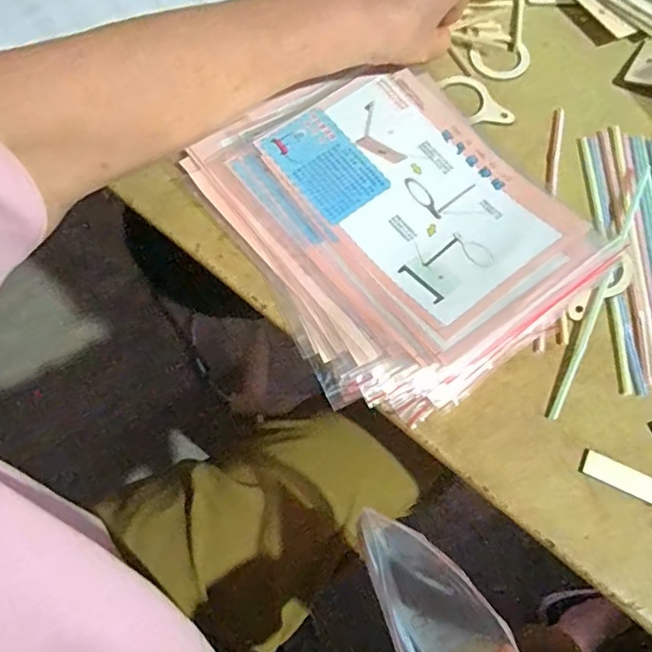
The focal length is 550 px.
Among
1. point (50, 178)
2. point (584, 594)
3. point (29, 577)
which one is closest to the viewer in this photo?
point (29, 577)

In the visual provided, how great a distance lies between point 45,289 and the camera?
3.872 ft

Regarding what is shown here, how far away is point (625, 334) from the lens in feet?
1.22

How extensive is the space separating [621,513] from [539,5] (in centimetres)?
42.3

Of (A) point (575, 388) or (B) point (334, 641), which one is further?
(B) point (334, 641)

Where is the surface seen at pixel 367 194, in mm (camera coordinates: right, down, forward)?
(31, -95, 411)

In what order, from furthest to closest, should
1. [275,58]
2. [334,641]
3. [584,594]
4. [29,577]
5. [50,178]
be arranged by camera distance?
[584,594], [334,641], [275,58], [50,178], [29,577]

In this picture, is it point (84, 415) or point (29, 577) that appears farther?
point (84, 415)

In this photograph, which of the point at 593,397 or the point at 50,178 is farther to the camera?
the point at 593,397

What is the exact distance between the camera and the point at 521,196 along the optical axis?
40.8 cm

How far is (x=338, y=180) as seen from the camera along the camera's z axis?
1.363ft

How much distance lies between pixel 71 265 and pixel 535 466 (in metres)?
1.09

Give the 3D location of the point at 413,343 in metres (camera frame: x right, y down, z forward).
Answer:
(0.058, 0.012, 0.356)

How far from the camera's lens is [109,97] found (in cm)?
30.7

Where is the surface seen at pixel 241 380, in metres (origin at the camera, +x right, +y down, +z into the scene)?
(-0.164, 0.111, 1.087)

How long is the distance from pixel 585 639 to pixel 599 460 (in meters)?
0.63

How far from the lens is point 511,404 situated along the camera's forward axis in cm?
35.9

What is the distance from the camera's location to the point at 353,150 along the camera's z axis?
0.42 metres

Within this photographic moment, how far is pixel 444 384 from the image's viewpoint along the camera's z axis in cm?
34.2

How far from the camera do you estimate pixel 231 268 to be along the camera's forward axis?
398 millimetres

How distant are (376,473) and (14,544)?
25.6cm

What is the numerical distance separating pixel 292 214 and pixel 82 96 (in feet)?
0.49

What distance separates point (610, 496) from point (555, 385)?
7.9 centimetres
